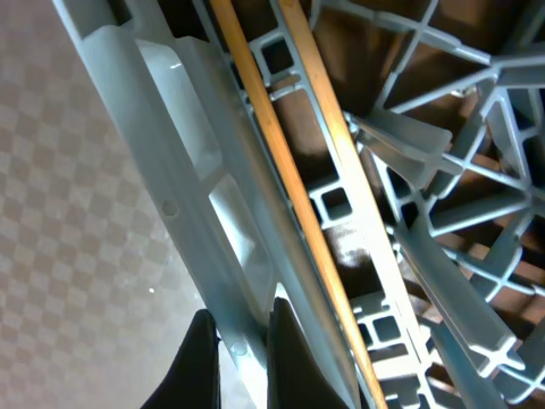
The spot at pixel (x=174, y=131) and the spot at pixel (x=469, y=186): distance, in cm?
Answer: ~14.8 centimetres
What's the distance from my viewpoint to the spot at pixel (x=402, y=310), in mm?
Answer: About 179 millimetres from the camera.
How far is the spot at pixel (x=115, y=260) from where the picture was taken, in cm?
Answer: The camera is 20.3 centimetres from the spot at pixel (x=115, y=260).
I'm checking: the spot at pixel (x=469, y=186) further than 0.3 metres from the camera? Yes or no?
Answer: no
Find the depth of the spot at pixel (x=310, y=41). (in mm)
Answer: Roughly 147 millimetres from the viewpoint.
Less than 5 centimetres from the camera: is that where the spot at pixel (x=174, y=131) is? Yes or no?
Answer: no
